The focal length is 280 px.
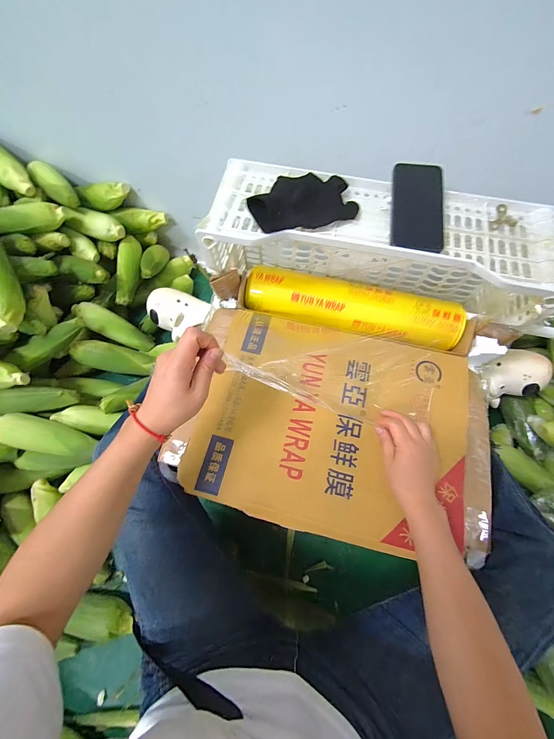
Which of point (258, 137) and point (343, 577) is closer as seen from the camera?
point (343, 577)

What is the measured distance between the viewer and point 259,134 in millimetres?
1117

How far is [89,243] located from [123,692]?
1.02m

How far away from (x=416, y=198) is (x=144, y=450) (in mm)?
497

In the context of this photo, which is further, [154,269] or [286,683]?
[154,269]

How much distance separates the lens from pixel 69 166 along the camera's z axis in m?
0.96

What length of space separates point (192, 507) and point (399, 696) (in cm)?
36.9

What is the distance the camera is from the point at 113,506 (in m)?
0.28

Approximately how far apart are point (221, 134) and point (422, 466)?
1.35m

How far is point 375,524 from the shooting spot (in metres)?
0.40

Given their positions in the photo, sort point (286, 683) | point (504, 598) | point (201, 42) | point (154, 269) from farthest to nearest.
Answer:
point (201, 42)
point (154, 269)
point (504, 598)
point (286, 683)

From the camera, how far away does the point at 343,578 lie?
0.61m

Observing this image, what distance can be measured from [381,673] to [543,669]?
1.247 feet

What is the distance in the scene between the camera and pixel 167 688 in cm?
36.9

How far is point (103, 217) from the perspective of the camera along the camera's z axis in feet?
2.46

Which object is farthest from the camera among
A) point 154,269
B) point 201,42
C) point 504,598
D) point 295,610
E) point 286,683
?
point 201,42

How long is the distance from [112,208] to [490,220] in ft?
2.93

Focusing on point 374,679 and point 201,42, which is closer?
point 374,679

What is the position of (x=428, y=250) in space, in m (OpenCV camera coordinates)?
(0.210, -0.165, 0.391)

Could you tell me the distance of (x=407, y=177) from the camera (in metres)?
0.42

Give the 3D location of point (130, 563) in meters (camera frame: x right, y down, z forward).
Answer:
(-0.217, 0.285, 0.414)

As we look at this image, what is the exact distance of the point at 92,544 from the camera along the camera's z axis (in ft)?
0.90

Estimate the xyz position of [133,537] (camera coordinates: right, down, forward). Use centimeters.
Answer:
(-21.4, 25.0, 41.8)
